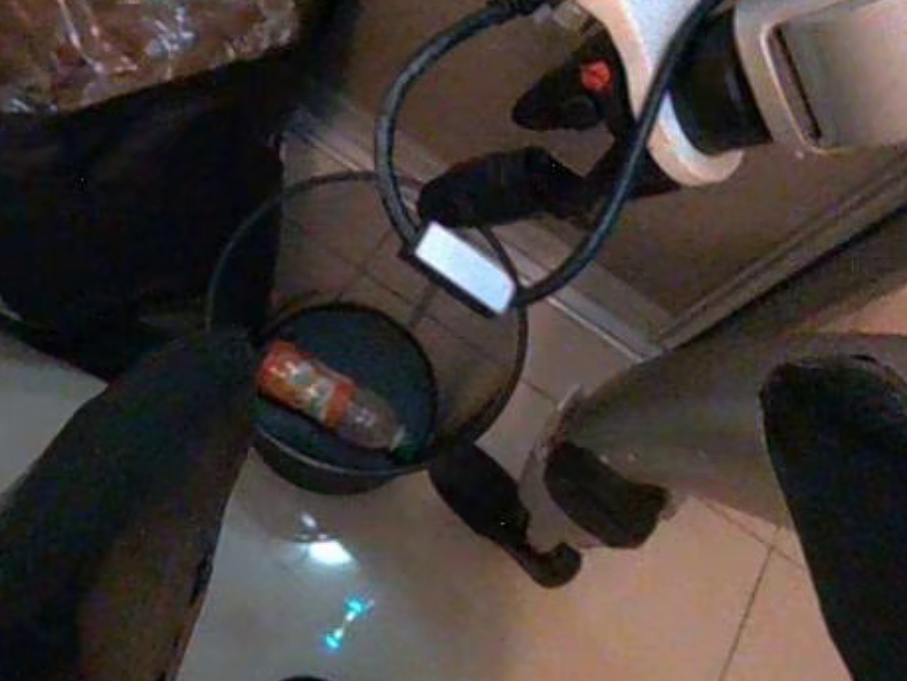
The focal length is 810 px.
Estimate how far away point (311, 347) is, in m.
0.80
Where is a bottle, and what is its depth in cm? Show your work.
Position in the image: (294, 379)
Endpoints: (320, 423), (346, 379)
Size in the image = sqrt((346 - 320)**2 + (423 - 379)**2) = 51 px
True size ~ 4.7 cm
Distance = focal length * true size / size in the image = 810 * 4.7 / 51 = 74.6 cm
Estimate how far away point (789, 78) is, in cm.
24.4
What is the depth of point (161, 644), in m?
0.07
